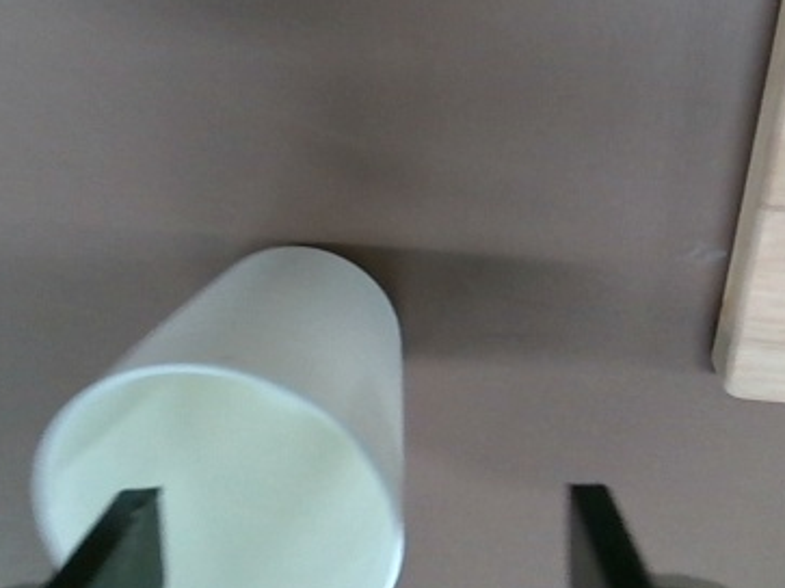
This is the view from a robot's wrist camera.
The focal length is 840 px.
### Tell me if the tool tip is pointed at the cup with no more than 2 cm of miss. Answer yes or no.
no

### How far to go forward till I'm level with the cup?
6.6 cm

